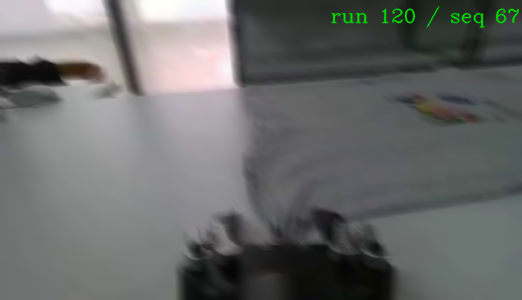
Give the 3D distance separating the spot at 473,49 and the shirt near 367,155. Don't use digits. one hundred fourteen centimetres
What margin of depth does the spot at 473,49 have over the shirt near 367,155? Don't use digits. seventy-six centimetres
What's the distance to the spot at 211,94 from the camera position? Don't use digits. sixty centimetres
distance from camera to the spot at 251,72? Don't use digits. one hundred fifteen centimetres
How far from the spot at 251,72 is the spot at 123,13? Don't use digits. ninety-eight centimetres
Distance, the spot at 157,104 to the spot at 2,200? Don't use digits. thirty-two centimetres
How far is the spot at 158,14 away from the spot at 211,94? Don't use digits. one hundred twenty-six centimetres
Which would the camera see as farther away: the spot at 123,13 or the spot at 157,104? the spot at 123,13
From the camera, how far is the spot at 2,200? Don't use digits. twenty-eight centimetres
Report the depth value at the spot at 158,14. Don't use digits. one hundred fifty-five centimetres
